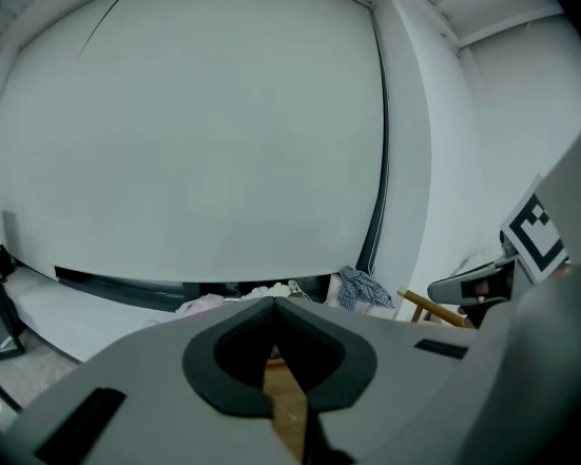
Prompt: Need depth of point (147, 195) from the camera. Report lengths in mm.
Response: Estimated at 428 mm.

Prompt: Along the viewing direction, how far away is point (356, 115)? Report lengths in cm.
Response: Point (356, 115) sits about 64 cm away.

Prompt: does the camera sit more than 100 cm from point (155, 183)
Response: no

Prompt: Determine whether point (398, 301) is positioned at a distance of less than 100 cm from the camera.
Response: yes

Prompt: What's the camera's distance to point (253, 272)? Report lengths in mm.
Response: Maybe 671 mm.

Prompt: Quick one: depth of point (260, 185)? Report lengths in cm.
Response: Close to 57 cm.

